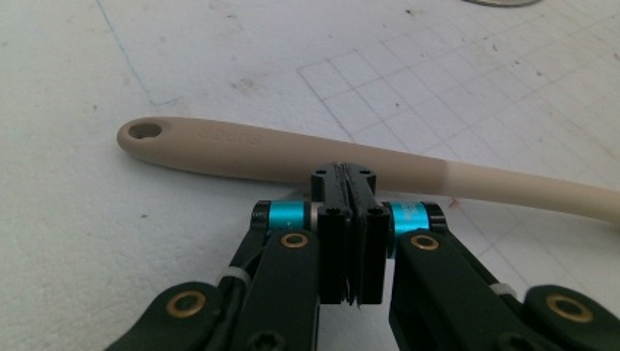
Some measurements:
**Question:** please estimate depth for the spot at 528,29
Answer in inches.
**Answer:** 8.6 in

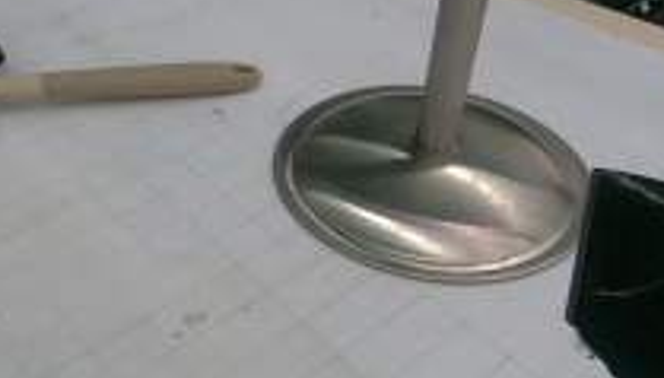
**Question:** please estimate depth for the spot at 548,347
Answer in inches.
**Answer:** 10.6 in

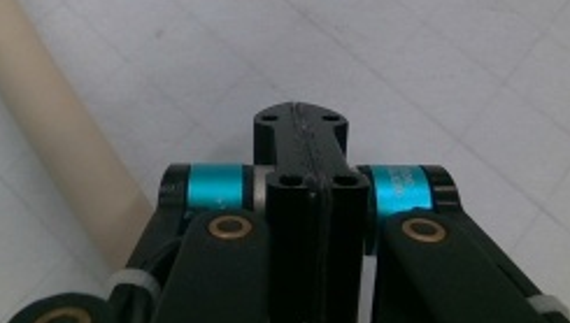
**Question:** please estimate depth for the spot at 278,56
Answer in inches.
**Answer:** 4.9 in

